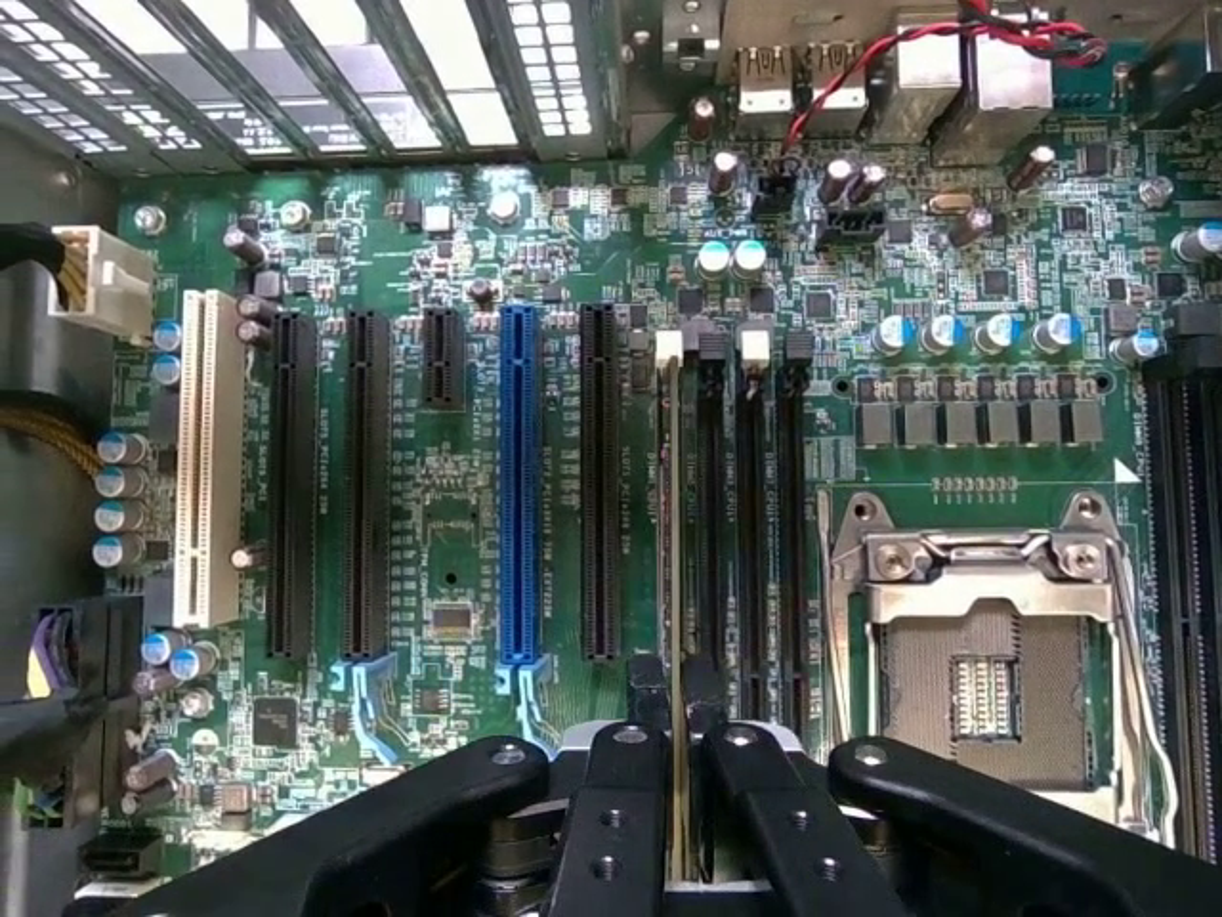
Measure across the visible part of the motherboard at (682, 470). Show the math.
Physical span ≈ 26.9 cm
Edge pixels: (105, 492), (1148, 453)
Apparent span = √((1148 − 105)² + (492 − 453)²) = 1044 px
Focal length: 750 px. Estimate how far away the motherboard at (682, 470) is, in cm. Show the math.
Distance = focal length × physical span ÷ apparent span = 750 × 26.9 ÷ 1044 = 19.3 cm
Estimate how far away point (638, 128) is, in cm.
20.2
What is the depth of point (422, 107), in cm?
17.9
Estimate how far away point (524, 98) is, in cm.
17.3
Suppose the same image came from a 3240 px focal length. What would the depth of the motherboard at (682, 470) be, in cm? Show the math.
Distance = focal length × physical span ÷ apparent span = 3240 × 26.9 ÷ 1044 = 83.5 cm
